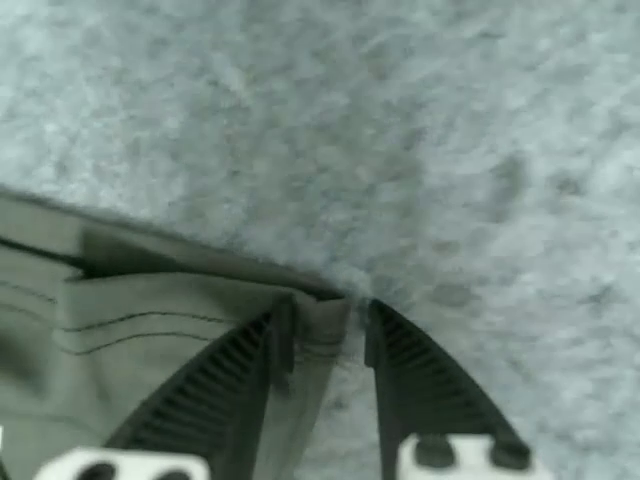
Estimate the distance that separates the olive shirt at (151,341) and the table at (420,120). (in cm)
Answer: I'd say 10.4 centimeters.
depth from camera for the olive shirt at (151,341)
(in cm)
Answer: Roughly 14.2 centimeters.
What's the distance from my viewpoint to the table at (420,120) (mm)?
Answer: 123 millimeters, roughly.
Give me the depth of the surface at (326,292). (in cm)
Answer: About 14.9 centimeters.
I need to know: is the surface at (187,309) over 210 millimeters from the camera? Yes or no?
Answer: no
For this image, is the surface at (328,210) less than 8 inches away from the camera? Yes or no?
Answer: yes
